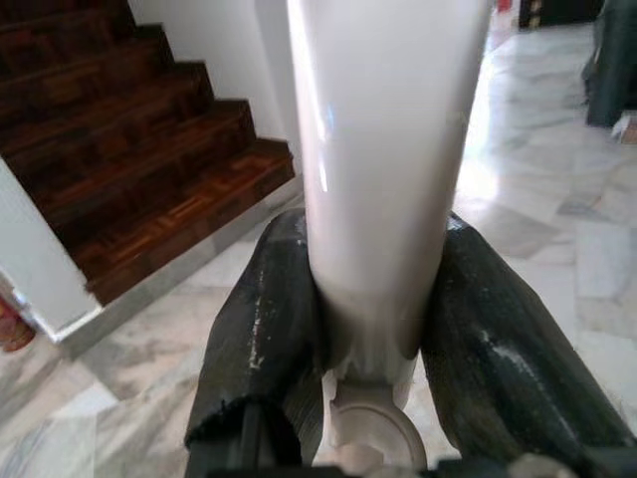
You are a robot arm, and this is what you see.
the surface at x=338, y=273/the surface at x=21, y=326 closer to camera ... The surface at x=338, y=273.
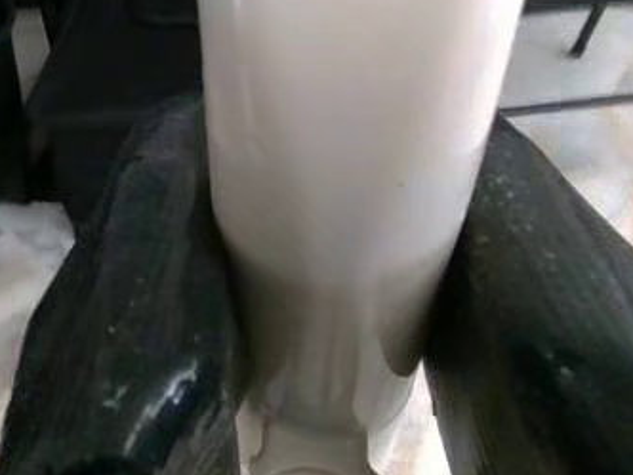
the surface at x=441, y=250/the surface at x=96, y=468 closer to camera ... The surface at x=441, y=250.
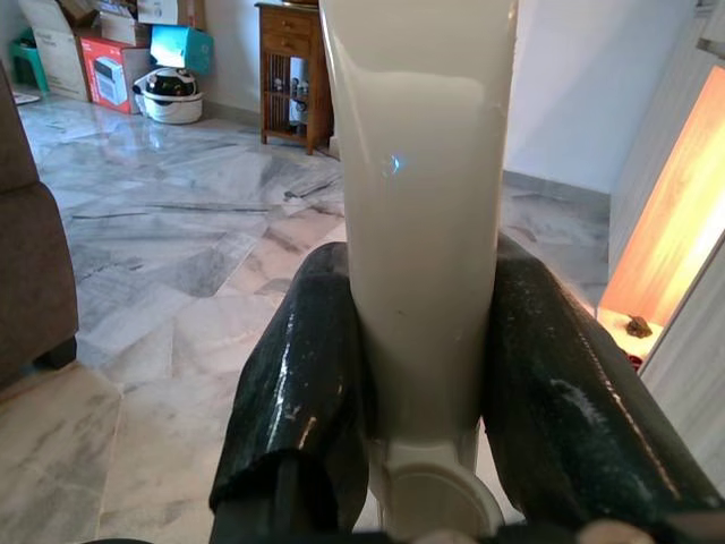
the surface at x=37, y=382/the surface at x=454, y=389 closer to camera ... The surface at x=454, y=389.
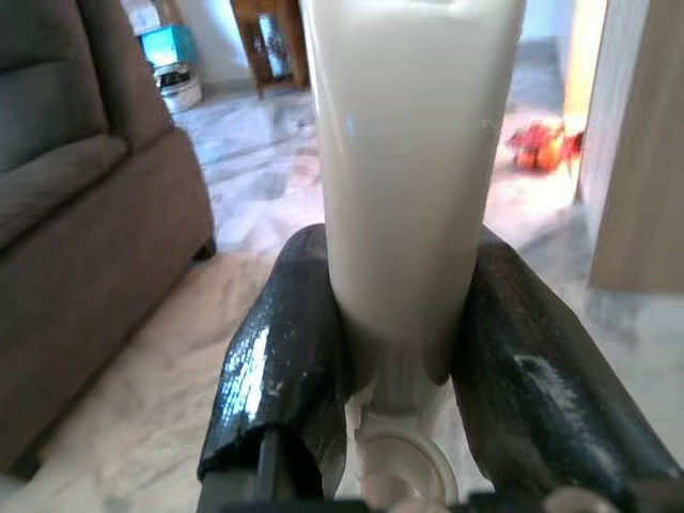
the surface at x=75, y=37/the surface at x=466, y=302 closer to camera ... The surface at x=466, y=302.
